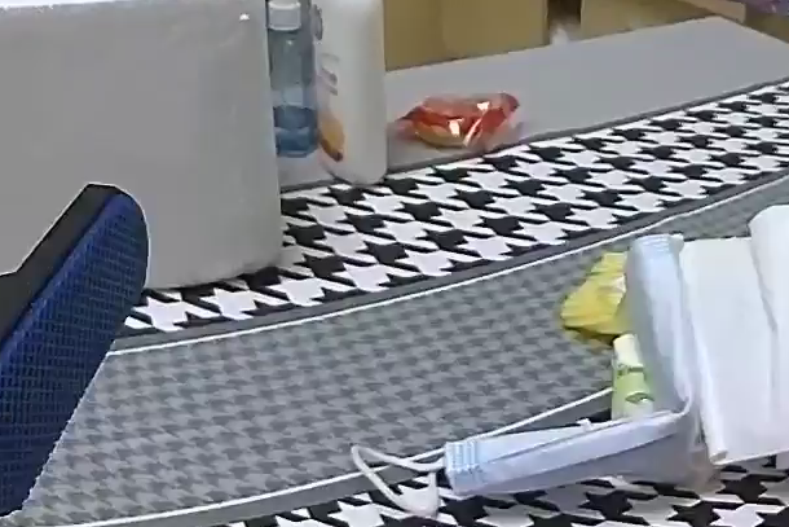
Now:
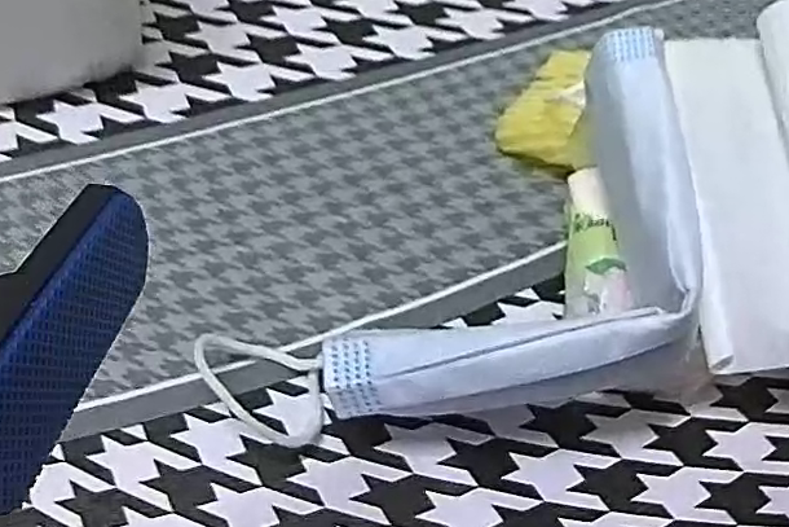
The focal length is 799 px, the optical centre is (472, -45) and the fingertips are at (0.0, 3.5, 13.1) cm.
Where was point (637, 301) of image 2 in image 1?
[656, 410]
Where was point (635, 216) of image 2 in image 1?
[656, 356]
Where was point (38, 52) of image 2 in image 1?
[202, 251]
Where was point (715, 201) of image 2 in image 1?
[713, 344]
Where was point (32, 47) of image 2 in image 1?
[198, 247]
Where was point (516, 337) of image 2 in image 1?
[574, 432]
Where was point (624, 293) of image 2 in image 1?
[650, 411]
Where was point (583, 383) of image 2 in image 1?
[622, 469]
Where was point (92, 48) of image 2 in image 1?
[245, 251]
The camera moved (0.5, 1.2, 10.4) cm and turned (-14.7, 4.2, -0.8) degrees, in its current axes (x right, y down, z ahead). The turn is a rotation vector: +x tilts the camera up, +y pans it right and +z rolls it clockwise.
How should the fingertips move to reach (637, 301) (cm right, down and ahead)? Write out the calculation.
In image 1: (656, 410)
Lens distortion: too large to triangulate
Estimated depth ≈ 17.3 cm
Right of the camera ≈ 3.9 cm
Down from the camera ≈ 8.2 cm
Offset = (right, down, depth) - fingertips = (3.9, 8.2, 17.3) - (0.0, 3.5, 13.1) = (3.9, 4.7, 4.2) cm
Between the fingers? no
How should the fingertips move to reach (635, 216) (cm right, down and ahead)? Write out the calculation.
In image 1: (656, 356)
Lens distortion: too large to triangulate
Estimated depth ≈ 17.7 cm
Right of the camera ≈ 3.8 cm
Down from the camera ≈ 6.1 cm
Offset = (right, down, depth) - fingertips = (3.8, 6.1, 17.7) - (0.0, 3.5, 13.1) = (3.8, 2.6, 4.6) cm
Between the fingers? no
